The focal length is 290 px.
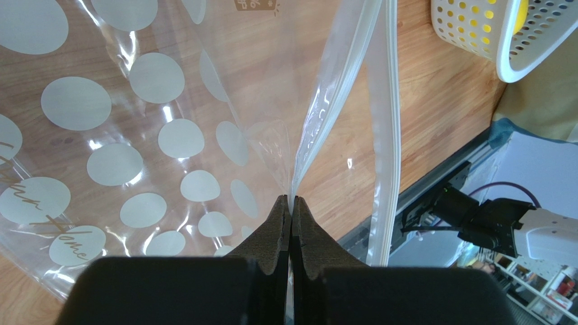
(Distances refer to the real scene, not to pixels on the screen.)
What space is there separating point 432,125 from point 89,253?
1.371 feet

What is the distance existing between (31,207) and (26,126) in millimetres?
49

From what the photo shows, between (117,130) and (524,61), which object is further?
(524,61)

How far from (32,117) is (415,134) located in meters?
0.387

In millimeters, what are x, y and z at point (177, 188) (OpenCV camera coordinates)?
(-85, 17, 213)

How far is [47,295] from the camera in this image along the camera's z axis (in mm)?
193

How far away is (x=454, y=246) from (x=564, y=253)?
52.4cm

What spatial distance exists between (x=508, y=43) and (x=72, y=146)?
30.8 centimetres

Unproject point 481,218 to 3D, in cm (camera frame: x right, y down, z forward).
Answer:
(30.3, 8.6, 46.7)

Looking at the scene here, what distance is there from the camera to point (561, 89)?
0.428m

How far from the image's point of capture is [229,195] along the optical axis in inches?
9.68

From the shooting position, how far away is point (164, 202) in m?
0.213

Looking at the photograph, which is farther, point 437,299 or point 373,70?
point 373,70

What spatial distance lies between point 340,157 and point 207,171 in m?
0.151

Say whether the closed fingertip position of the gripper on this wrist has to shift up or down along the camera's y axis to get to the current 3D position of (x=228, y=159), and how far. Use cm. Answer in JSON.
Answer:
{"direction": "up", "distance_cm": 2.4}

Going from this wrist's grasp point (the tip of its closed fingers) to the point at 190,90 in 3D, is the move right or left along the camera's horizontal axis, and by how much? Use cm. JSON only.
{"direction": "left", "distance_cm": 6.4}

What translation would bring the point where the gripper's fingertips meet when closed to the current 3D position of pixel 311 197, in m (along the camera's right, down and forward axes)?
(0.021, 0.016, 0.171)

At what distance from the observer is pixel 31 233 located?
0.556ft

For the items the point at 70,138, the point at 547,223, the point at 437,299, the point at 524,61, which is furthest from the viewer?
the point at 547,223

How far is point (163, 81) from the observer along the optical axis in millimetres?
173

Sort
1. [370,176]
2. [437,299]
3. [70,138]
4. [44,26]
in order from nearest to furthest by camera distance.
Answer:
1. [437,299]
2. [44,26]
3. [70,138]
4. [370,176]

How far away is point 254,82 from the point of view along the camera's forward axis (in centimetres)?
21.0

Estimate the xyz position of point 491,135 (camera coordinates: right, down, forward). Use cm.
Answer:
(39.7, -5.9, 58.0)

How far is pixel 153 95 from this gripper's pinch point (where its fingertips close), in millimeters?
105

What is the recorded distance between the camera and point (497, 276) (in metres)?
3.632

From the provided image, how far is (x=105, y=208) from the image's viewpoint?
7.44 inches
